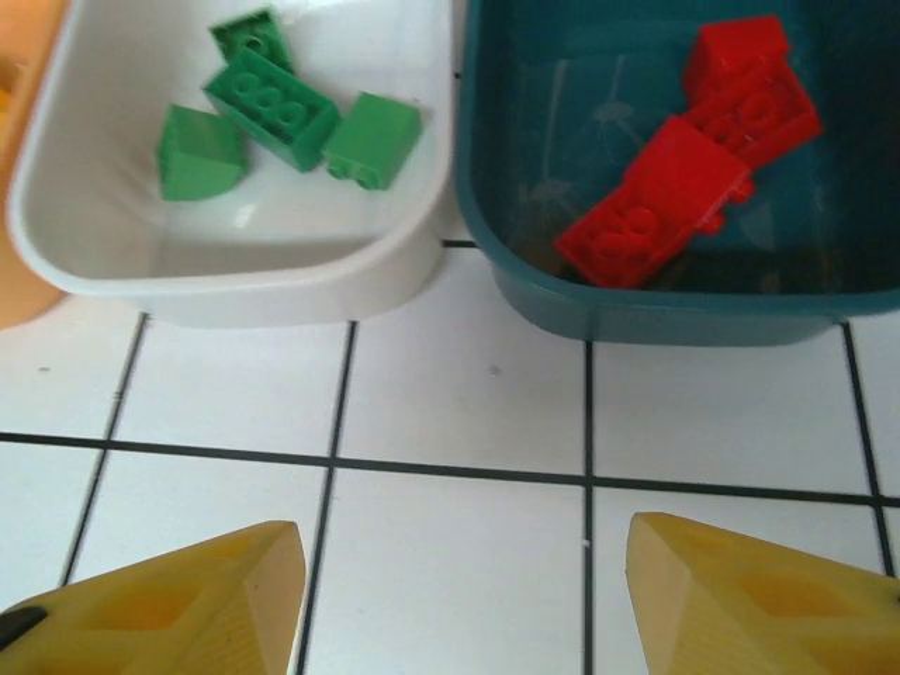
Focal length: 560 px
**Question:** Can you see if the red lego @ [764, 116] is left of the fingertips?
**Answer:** No.

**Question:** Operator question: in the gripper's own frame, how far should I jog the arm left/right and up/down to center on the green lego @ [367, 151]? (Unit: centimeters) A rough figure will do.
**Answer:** 4 centimeters to the left, 4 centimeters up.

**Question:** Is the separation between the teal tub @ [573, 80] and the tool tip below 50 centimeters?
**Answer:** Yes.

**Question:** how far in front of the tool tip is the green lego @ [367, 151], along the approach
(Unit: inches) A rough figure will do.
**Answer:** 8 inches.

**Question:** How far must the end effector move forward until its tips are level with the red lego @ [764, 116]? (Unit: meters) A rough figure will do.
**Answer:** 0.18 meters.

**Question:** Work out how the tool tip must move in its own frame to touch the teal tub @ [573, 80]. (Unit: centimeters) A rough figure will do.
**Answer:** 6 centimeters to the right, 7 centimeters up, 23 centimeters forward.

